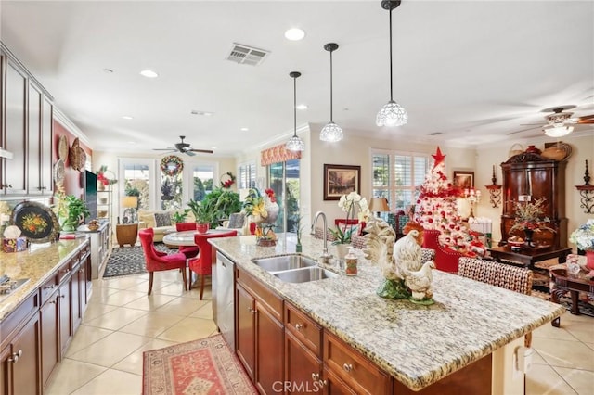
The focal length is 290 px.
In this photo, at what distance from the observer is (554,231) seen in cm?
573

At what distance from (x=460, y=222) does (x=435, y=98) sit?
75.5 inches

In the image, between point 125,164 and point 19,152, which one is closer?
point 19,152

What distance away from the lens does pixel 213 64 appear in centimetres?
283

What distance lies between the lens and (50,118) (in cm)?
350

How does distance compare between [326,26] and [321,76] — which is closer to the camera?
[326,26]

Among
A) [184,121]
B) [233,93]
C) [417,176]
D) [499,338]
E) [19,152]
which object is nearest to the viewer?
[499,338]

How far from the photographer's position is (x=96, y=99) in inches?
153

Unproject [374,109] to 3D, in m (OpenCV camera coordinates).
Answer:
(1.18, -1.34, 4.48)

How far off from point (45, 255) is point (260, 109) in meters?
3.11

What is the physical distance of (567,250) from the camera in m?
4.80

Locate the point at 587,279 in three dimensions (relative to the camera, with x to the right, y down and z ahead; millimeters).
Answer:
(3098, 877, 3137)

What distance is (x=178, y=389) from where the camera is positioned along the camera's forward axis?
2.21 m

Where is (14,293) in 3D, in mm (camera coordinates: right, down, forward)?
(-1587, 540, 1649)

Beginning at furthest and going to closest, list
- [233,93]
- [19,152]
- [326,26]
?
[233,93], [19,152], [326,26]

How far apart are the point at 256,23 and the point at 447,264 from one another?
354cm

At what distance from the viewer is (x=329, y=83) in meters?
3.37

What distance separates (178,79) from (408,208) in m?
5.31

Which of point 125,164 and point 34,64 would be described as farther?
point 125,164

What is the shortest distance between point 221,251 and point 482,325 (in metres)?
2.20

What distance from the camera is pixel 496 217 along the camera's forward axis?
7.51m

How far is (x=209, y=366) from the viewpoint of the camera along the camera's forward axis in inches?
97.6

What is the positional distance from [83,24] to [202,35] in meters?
0.83
